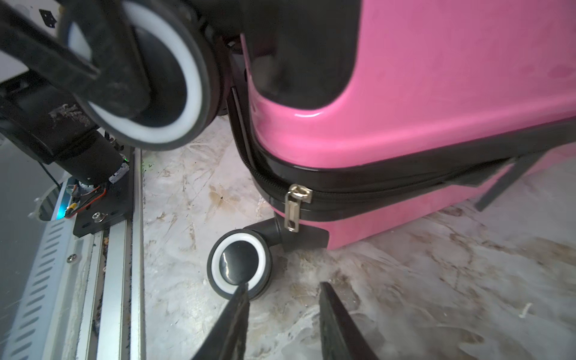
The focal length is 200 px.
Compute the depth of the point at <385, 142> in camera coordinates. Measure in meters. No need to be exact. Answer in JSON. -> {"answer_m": 0.10}
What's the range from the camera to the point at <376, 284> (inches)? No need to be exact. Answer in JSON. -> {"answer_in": 8}
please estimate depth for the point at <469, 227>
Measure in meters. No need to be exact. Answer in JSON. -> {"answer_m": 0.22}
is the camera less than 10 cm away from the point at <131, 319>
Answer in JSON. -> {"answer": false}
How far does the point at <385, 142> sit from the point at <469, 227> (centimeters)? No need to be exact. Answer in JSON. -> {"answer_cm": 20}
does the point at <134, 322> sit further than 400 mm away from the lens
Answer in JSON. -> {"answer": false}
